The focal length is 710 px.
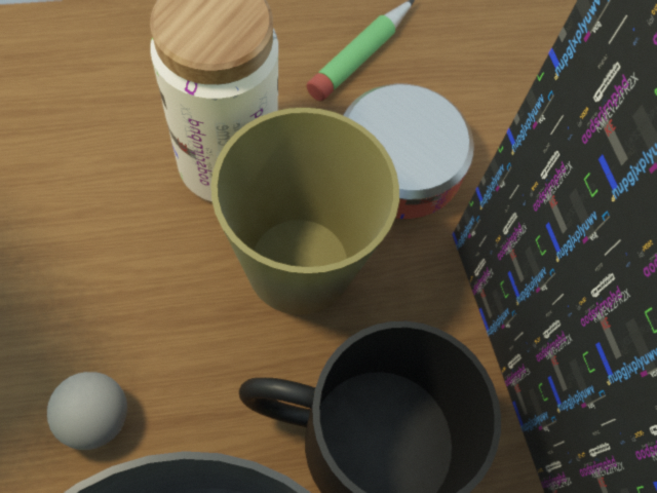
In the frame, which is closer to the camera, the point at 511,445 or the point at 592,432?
the point at 592,432

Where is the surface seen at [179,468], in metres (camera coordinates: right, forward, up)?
(-0.066, 0.312, -0.098)

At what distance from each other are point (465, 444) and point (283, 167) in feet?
0.581

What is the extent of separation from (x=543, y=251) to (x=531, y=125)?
59mm

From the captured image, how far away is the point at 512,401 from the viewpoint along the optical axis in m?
0.406

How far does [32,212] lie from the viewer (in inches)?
17.18

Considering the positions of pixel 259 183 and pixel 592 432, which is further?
pixel 259 183

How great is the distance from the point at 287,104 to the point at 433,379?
21.5cm

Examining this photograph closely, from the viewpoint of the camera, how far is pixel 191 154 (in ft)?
1.303

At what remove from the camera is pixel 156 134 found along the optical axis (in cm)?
46.6

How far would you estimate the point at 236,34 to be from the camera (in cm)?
33.5

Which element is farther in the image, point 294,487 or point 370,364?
point 370,364

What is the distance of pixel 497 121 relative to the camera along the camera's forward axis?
19.27 inches

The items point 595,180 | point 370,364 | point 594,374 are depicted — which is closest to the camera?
point 595,180

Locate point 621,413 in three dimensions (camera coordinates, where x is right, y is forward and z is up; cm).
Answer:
(12.1, 29.2, -6.9)

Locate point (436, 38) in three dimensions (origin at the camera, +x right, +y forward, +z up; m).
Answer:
(0.079, 0.516, 0.152)

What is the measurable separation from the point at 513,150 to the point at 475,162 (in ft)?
0.441

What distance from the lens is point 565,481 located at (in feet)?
1.176

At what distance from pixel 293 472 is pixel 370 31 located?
29.9cm

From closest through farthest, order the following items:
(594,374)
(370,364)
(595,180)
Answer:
(595,180) < (594,374) < (370,364)

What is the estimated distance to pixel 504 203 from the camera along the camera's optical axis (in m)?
0.363

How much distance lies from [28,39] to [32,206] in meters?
0.132

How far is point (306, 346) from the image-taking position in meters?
0.413
